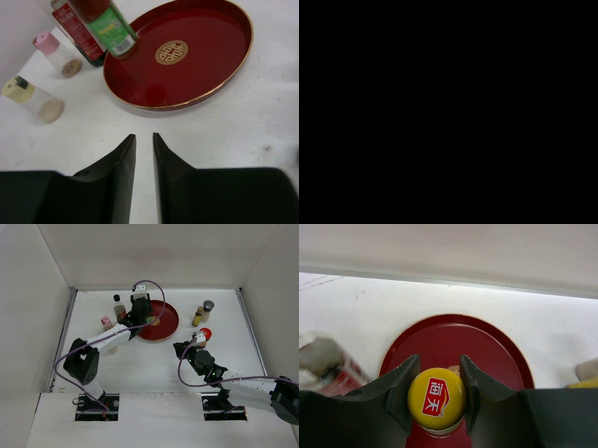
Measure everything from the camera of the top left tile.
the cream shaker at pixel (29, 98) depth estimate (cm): 36.4
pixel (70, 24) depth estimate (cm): 35.7
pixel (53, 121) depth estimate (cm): 42.0
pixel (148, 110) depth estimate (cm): 33.9
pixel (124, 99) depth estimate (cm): 35.4
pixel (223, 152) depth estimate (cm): 25.6
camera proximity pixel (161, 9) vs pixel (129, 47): pixel (129, 47)
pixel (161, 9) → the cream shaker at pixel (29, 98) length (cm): 36.0
